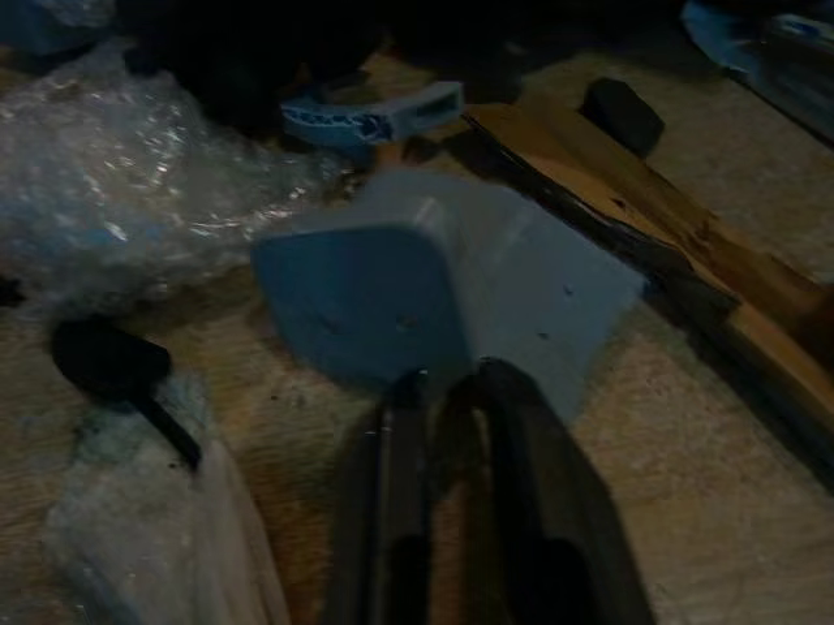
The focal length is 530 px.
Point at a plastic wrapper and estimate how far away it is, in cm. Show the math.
Position in the image: (158, 543)
Edge pixels: (62, 575), (248, 493)
Size in the image = sqrt((248 - 62)^2 + (575 - 493)^2) = 203 px
Actual size: about 4.2 cm
Depth = focal length * actual size / size in the image = 530 * 4.2 / 203 = 11.0 cm
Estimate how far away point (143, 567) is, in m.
0.11
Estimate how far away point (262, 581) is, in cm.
10.8
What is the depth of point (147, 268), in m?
0.12
